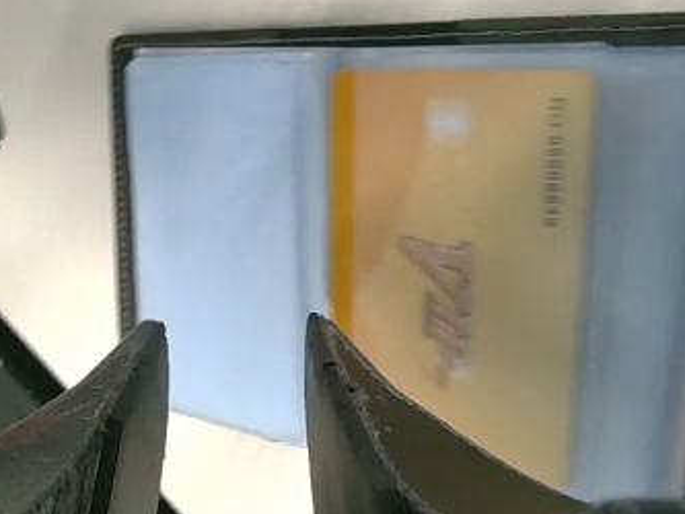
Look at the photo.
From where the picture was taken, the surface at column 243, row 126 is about 19.2 centimeters away.
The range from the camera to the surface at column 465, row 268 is 17.1 centimeters.
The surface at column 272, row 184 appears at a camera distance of 19.1 centimeters.
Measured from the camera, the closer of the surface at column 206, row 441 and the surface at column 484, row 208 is the surface at column 484, row 208.
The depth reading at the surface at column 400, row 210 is 17.5 centimeters.
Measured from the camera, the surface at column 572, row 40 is 15.5 centimeters away.
